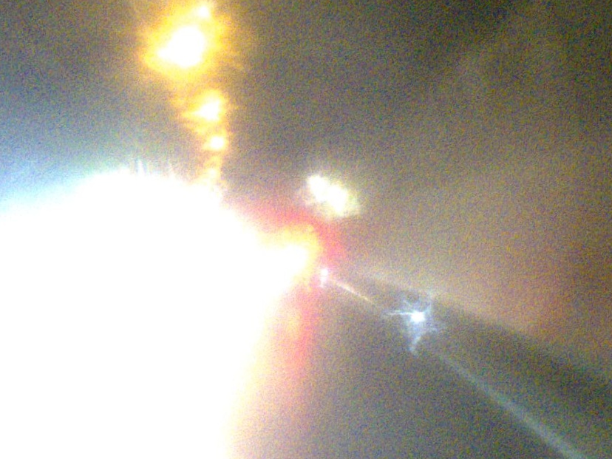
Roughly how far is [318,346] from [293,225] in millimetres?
2854

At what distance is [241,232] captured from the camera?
28.8 meters

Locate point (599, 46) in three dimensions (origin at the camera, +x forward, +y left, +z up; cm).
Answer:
(1391, -343, 204)

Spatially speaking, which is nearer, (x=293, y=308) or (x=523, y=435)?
(x=523, y=435)

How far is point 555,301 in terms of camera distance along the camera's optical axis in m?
15.6

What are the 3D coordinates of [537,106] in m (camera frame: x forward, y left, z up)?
(17.36, -3.38, 1.71)

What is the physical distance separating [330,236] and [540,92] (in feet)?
40.5

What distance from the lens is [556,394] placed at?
35.7 feet

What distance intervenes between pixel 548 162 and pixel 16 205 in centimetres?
785

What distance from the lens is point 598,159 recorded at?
1430 cm

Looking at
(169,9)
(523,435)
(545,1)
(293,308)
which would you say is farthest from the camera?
(293,308)

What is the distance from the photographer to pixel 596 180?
14.7 m

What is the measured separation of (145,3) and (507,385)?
28.8 ft

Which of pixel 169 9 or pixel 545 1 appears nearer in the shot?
pixel 545 1

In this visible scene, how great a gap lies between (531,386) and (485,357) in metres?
2.90

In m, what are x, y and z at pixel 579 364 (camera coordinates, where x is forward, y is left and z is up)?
(13.91, -3.20, -1.50)

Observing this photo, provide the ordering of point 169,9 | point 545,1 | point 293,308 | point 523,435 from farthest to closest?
point 293,308, point 169,9, point 545,1, point 523,435

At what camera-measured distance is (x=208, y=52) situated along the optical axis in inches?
926

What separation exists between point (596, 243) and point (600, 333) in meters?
1.37

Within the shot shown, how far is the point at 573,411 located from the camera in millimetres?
9938

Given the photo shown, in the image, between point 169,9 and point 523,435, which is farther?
point 169,9

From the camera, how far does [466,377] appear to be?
13554mm

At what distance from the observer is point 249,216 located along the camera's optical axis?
28.9 m
